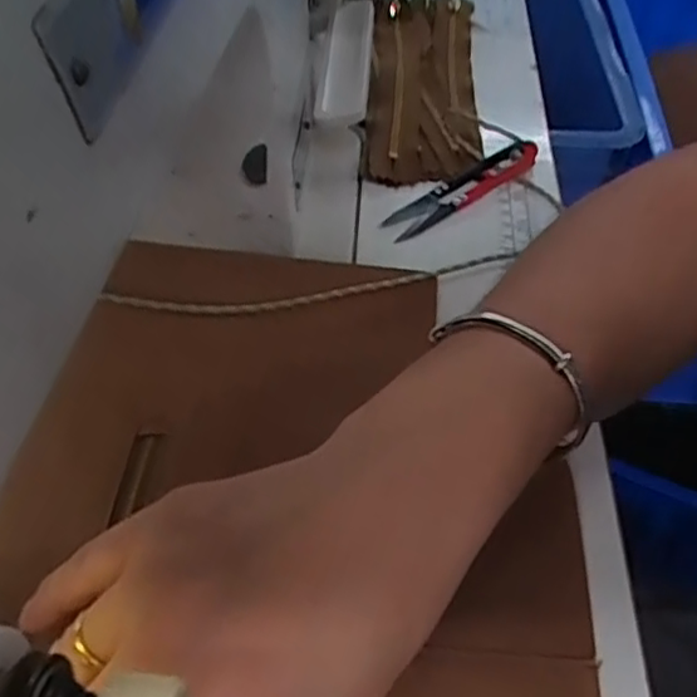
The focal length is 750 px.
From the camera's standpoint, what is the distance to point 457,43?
507 mm

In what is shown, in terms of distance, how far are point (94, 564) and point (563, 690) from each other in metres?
0.16

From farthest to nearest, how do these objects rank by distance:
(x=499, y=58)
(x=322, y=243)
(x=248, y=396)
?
(x=499, y=58) → (x=322, y=243) → (x=248, y=396)

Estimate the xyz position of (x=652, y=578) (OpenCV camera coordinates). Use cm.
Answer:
(32.7, 24.7, 78.6)

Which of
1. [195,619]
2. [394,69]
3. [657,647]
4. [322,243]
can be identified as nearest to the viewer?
[195,619]

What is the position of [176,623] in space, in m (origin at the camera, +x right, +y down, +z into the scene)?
(-0.042, 0.068, 0.185)

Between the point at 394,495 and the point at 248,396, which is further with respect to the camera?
the point at 248,396

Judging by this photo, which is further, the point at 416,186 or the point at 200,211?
the point at 416,186

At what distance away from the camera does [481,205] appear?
1.325 ft

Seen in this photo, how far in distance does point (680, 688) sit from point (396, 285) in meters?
0.28

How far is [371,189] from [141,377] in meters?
0.17

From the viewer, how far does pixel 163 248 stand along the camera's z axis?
1.113 feet

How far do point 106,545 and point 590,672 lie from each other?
164mm

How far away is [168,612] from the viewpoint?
18.7cm

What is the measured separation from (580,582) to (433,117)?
11.30 inches

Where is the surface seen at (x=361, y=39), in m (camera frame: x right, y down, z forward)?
(0.007, -0.157, 0.391)

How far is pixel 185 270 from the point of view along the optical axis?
13.48 inches

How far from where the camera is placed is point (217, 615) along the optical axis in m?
0.18

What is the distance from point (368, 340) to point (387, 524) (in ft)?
0.48

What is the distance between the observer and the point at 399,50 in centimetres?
50.7

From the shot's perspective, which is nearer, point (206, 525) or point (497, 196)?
point (206, 525)

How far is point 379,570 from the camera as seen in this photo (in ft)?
0.65

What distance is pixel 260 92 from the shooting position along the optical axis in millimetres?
310
